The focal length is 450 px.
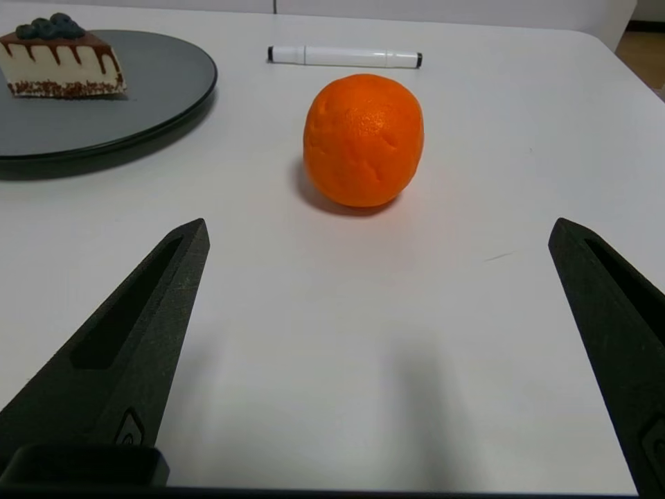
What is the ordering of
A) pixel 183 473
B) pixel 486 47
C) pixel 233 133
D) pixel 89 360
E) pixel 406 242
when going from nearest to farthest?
1. pixel 89 360
2. pixel 183 473
3. pixel 406 242
4. pixel 233 133
5. pixel 486 47

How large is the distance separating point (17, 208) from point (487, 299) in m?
0.291

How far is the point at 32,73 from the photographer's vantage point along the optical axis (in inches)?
13.98

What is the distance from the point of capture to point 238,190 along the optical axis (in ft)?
1.011

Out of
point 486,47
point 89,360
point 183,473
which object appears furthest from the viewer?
point 486,47

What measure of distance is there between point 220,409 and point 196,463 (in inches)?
0.94

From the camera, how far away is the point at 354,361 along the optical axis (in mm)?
215

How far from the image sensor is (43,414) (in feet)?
0.228

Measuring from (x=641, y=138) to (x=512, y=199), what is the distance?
6.46 inches

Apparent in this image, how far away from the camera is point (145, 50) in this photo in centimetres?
43.0

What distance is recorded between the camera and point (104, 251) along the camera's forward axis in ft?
0.857

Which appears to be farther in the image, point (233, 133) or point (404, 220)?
point (233, 133)

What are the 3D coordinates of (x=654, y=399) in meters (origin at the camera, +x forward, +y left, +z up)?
(0.080, -0.059, -0.027)

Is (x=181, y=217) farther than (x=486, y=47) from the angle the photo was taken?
No

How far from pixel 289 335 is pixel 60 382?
0.153 meters

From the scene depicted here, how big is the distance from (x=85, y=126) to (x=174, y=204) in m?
0.114

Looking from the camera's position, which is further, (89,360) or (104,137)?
(104,137)

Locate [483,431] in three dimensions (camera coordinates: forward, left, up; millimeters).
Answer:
(192, -65, -78)

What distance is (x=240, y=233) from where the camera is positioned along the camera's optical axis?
0.277 meters

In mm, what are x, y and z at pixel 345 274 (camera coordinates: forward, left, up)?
(256, -7, -14)

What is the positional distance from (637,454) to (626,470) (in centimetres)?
12.3

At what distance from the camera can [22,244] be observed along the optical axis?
0.263m

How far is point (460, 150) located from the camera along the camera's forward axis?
35.5 centimetres
